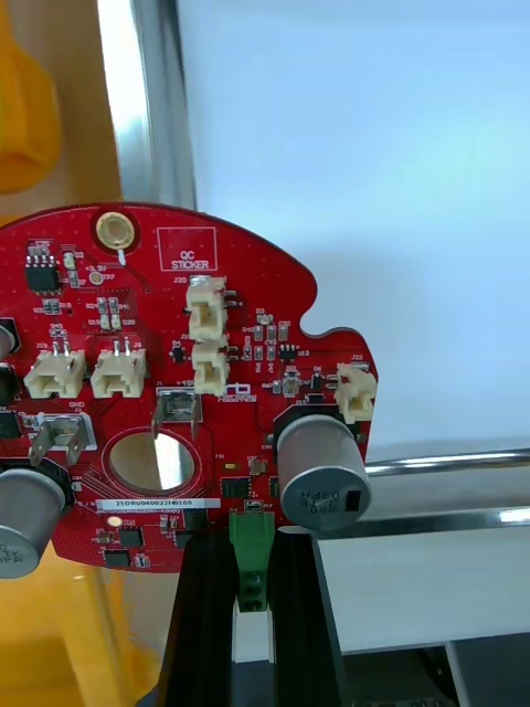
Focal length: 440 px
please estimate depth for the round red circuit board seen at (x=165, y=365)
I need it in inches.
around 3.6 inches
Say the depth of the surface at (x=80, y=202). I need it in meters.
around 0.169 meters
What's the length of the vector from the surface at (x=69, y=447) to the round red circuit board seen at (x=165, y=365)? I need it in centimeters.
around 3.0 centimeters
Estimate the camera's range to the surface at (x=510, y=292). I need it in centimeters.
around 19.3 centimeters
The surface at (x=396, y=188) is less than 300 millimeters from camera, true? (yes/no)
yes
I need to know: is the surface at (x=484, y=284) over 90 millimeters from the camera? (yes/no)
yes
